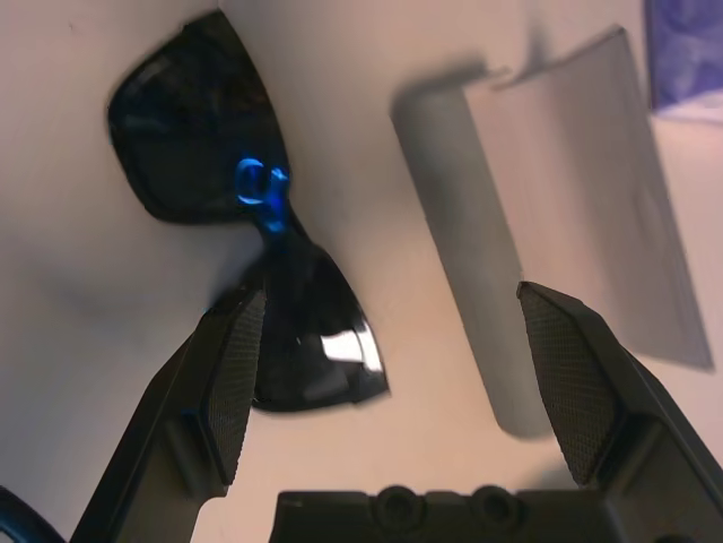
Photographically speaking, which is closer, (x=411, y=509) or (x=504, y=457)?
(x=411, y=509)

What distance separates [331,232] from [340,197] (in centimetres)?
1.5

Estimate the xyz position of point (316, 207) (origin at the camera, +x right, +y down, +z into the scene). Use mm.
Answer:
(-15, -25, 175)

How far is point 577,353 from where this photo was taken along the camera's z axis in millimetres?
96

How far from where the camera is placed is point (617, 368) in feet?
0.281

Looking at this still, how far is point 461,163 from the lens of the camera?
200mm

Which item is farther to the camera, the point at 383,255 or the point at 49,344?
the point at 383,255

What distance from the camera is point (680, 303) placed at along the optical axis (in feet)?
0.672

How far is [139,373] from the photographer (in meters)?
0.151

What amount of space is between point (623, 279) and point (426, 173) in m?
0.119

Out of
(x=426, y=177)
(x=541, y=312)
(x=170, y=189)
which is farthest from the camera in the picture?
(x=426, y=177)

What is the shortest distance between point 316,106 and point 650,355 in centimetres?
20.6

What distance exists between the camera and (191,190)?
15.1cm

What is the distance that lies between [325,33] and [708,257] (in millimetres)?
256

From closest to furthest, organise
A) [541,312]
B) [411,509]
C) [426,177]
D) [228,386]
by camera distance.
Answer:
1. [411,509]
2. [228,386]
3. [541,312]
4. [426,177]

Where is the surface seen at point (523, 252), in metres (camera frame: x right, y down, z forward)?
(0.080, -0.009, 0.211)

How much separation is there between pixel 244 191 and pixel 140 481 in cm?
10.6

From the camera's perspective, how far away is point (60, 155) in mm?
143

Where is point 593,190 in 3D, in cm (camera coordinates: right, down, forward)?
(11.8, -4.0, 21.9)

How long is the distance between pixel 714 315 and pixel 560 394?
0.769 ft

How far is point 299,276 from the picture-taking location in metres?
0.161

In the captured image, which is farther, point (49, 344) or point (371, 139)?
point (371, 139)

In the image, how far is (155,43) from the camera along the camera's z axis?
0.154 meters
